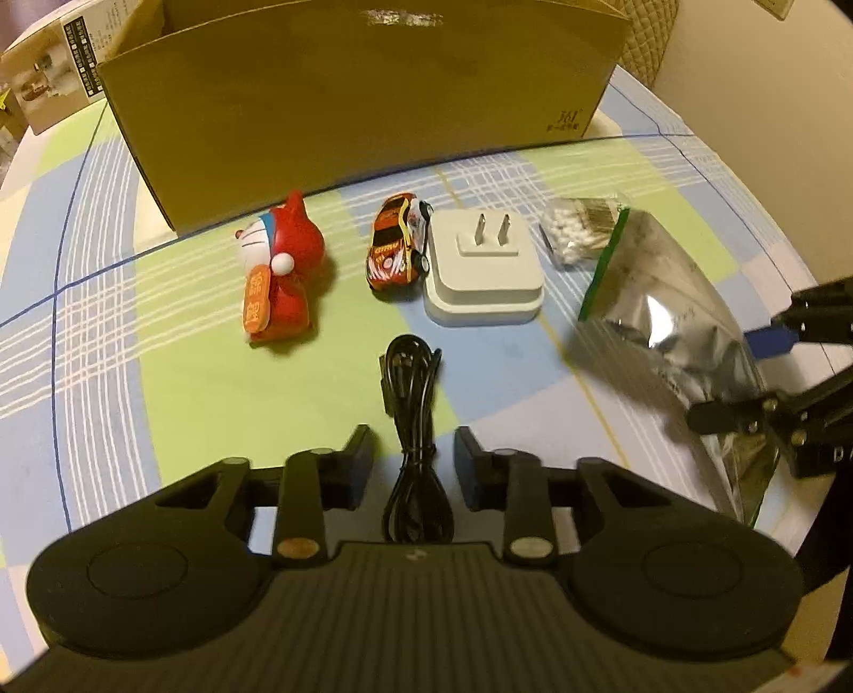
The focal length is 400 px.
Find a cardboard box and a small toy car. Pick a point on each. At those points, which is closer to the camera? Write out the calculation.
Cardboard box: pixel (238, 102), depth ≈ 16.1 cm
Small toy car: pixel (398, 258), depth ≈ 19.6 cm
Compare the depths: 16.1 < 19.6
Closer to the camera: cardboard box
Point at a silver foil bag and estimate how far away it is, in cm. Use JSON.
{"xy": [650, 292], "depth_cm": 14.2}
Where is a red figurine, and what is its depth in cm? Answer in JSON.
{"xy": [282, 246], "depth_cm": 17.3}
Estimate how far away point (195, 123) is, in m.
0.16
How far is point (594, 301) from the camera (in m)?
0.15
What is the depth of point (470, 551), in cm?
6.0
